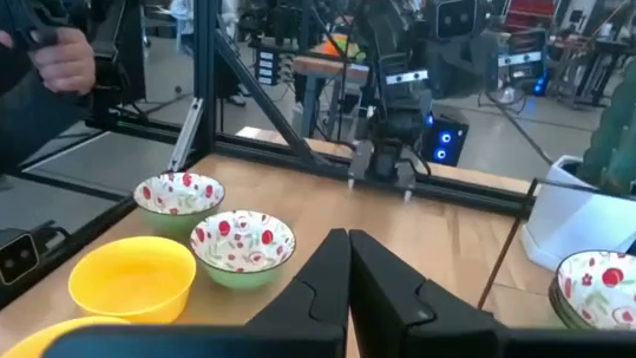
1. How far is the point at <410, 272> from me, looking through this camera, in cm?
7.9 cm
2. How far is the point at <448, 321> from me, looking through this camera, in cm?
5.9 cm
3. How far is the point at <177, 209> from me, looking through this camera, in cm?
61.6 cm
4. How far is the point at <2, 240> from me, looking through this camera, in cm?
41.8 cm
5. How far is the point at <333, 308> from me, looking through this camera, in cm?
6.3 cm
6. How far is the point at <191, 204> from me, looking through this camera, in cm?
62.6 cm
